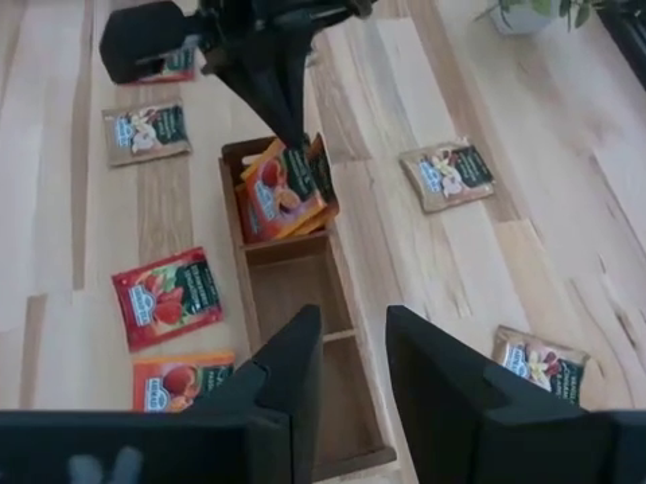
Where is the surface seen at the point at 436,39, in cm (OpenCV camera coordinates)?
(12.6, -22.5, 49.0)

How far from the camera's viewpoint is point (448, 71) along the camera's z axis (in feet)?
1.543

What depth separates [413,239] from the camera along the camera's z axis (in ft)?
1.268

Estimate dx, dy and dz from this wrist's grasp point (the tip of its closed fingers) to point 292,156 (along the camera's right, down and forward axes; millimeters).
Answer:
(-30, -82, 215)

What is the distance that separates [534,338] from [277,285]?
0.210m

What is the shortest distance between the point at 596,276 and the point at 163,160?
0.400 metres

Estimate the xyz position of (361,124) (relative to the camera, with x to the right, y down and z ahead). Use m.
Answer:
(0.038, -0.116, 0.435)

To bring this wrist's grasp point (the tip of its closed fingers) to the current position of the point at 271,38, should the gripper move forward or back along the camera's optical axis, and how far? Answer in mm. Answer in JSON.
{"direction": "forward", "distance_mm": 163}

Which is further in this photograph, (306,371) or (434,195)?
(434,195)

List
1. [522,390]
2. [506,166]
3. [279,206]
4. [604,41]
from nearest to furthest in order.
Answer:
[522,390]
[279,206]
[506,166]
[604,41]

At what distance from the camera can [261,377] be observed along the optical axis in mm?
68

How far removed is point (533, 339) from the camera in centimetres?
35.2

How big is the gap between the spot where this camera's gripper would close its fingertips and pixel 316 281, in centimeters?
25.0

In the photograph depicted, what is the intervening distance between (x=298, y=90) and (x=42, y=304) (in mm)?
260

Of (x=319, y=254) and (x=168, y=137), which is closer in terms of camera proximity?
(x=319, y=254)

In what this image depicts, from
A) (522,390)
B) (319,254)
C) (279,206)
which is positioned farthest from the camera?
(319,254)

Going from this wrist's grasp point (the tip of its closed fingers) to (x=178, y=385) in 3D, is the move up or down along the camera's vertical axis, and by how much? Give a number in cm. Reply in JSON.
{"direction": "down", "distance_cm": 8.7}

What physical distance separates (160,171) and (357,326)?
231 mm

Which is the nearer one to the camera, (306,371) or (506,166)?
(306,371)

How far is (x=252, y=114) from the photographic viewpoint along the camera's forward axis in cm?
43.1

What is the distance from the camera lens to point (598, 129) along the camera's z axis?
44.9 cm

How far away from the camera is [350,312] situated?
30.7 cm

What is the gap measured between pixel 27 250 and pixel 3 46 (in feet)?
0.809

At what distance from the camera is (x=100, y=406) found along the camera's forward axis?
31.2cm

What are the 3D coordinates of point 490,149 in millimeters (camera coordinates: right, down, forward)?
(163, -90, 431)

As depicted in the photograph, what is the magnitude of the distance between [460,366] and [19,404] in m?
0.353

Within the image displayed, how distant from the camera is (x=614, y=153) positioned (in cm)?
43.9
